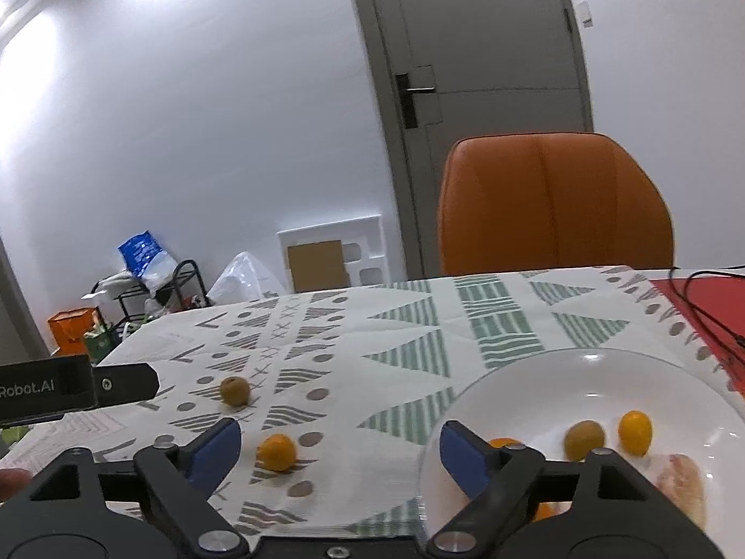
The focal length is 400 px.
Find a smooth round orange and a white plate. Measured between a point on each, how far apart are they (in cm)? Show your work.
Smooth round orange: at (277, 453), depth ≈ 25.3 cm
White plate: at (531, 400), depth ≈ 23.4 cm
Offset across the image ≈ 16.8 cm
Depth offset = 25.3 - 23.4 = 1.9 cm
Distance = √(offset across the image² + depth offset²) = √(16.8² + 1.9²) = 16.9 cm
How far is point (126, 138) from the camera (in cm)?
161.9
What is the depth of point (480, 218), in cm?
61.7
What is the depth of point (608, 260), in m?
0.622
